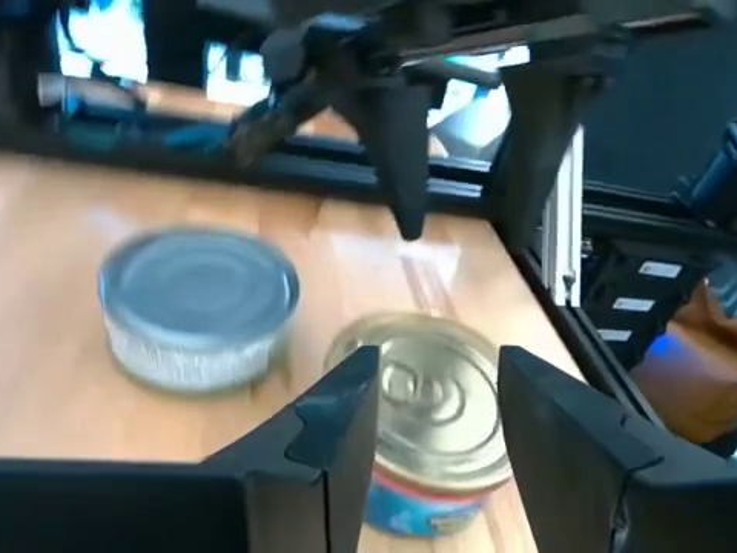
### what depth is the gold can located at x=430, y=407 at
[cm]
roughly 18.3 cm

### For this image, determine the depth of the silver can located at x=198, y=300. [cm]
roughly 21.6 cm

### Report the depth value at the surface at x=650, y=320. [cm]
roughly 48.4 cm

